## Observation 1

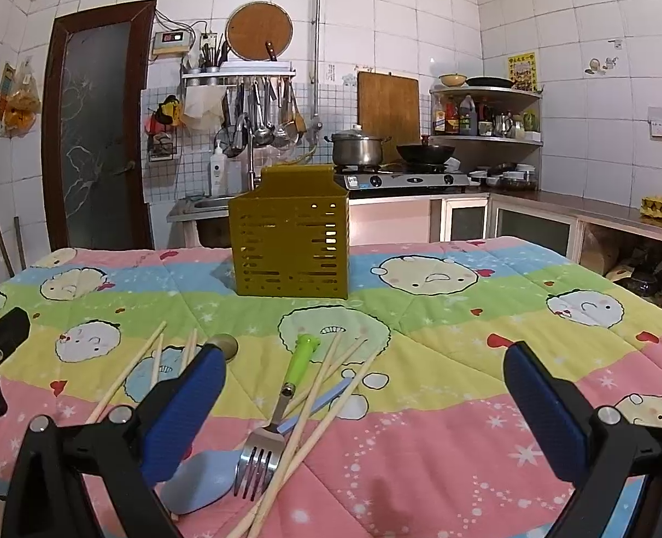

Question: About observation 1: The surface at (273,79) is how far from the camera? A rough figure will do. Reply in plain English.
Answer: The distance from the camera to the surface at (273,79) is 157 cm.

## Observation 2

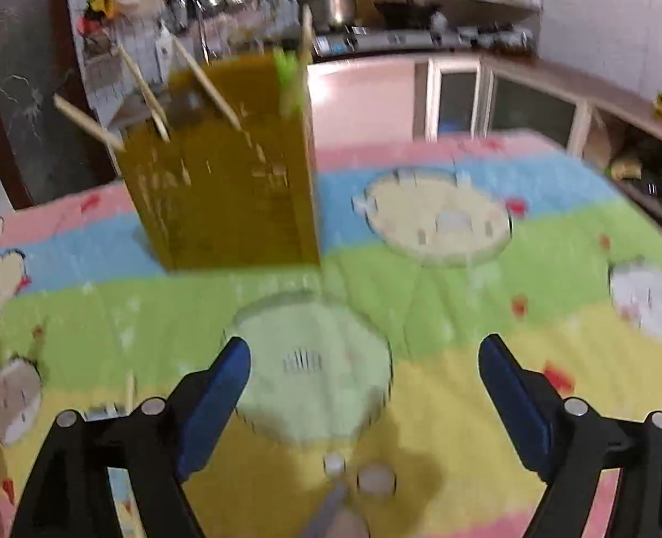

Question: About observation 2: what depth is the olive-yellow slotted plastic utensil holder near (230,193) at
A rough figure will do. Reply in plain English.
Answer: The camera depth at the olive-yellow slotted plastic utensil holder near (230,193) is 24 cm.

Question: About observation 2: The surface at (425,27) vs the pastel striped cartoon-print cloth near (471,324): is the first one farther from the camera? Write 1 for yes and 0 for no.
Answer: 1

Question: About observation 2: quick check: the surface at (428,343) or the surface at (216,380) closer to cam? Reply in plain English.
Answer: Between the surface at (428,343) and the surface at (216,380), the one more in the foreground is the surface at (216,380).

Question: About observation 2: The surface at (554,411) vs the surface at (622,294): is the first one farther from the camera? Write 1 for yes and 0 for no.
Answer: 0

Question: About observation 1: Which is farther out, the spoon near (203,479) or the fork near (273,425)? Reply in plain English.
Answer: Between the spoon near (203,479) and the fork near (273,425), the object deeper in the scene is the fork.

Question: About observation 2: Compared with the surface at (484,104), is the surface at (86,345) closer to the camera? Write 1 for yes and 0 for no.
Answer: 1

